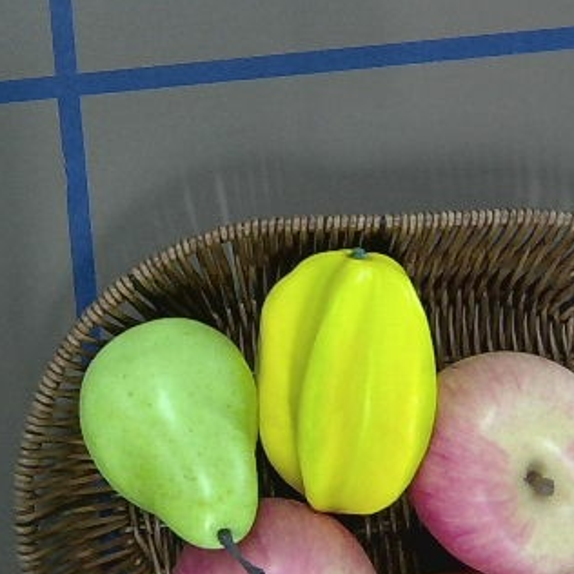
How wide should I open the fingers to get around the green pear?
[1] 1.5 centimeters
[2] 6.8 centimeters
[3] 3.1 centimeters
Answer: [2]
